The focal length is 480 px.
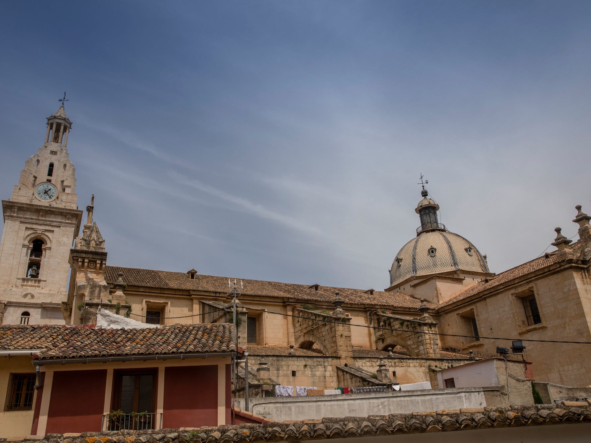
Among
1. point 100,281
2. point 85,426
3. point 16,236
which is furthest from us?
point 16,236

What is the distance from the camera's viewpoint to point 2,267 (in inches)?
1311

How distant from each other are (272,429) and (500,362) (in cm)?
1392

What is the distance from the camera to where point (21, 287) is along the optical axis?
109 feet

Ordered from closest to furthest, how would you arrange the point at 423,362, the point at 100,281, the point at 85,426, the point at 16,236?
1. the point at 85,426
2. the point at 100,281
3. the point at 423,362
4. the point at 16,236

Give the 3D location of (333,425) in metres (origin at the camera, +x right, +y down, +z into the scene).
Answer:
(0.65, 3.49, 8.28)

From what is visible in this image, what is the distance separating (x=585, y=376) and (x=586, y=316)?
2867 millimetres

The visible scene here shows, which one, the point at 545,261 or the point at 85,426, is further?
the point at 545,261

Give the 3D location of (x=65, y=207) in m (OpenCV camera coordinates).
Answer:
(-17.52, -1.04, 36.85)

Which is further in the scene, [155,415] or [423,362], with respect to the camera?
[423,362]

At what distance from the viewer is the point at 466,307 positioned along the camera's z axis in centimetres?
3244

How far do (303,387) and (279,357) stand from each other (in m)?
1.73

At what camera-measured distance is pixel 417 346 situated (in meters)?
28.1

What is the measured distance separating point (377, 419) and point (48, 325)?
1073 centimetres

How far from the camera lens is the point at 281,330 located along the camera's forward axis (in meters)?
29.0

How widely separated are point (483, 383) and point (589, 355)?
306 inches

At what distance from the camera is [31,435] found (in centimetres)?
1133

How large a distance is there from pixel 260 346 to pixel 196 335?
14.5m

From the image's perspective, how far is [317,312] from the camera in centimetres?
2778

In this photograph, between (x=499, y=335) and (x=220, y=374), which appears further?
(x=499, y=335)

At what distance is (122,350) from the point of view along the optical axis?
11721 mm

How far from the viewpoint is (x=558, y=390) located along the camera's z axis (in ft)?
61.0

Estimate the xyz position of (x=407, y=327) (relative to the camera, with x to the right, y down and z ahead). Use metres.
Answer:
(6.76, 6.40, 29.26)
